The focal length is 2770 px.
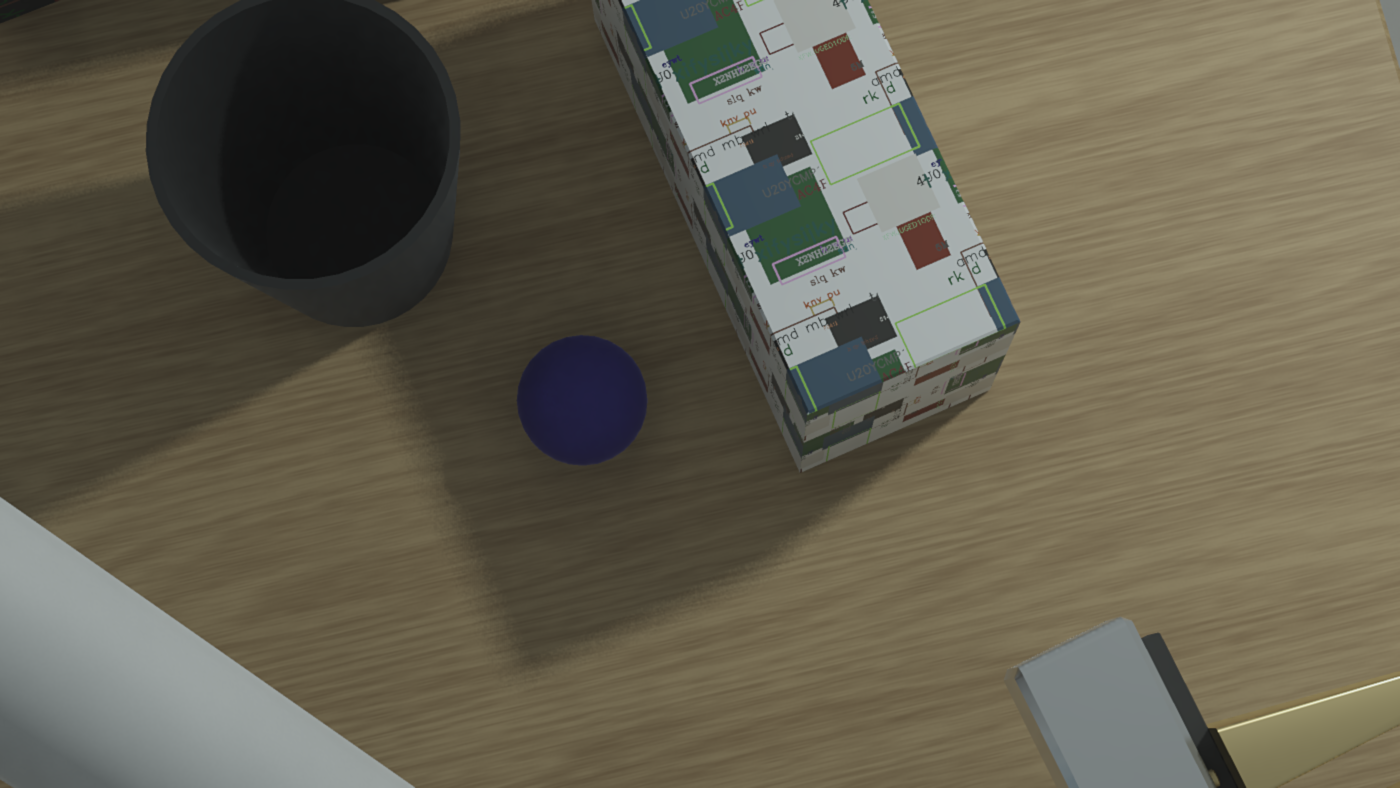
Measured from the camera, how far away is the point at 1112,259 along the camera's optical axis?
0.87 metres

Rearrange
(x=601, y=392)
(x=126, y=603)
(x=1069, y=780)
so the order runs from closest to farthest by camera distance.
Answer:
(x=126, y=603), (x=1069, y=780), (x=601, y=392)

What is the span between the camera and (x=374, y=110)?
850mm

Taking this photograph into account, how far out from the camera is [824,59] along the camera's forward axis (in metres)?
0.78

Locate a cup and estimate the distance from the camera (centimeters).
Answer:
(311, 155), 87.8 centimeters

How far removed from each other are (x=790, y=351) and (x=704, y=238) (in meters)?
0.08

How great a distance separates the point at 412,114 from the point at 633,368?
101 mm

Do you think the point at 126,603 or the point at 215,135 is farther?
the point at 215,135

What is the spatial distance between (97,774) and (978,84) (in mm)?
407

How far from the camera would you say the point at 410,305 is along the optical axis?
0.86 m

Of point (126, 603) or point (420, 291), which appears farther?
point (420, 291)

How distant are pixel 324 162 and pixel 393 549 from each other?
0.412 ft

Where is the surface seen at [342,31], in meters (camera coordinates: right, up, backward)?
(-0.103, 0.105, -0.800)

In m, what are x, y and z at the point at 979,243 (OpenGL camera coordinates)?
(0.078, 0.042, -0.772)

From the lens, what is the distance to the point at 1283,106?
34.68 inches

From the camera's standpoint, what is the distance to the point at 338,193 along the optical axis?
0.88 metres

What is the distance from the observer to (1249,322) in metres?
0.87

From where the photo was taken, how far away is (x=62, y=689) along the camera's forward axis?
1.902ft
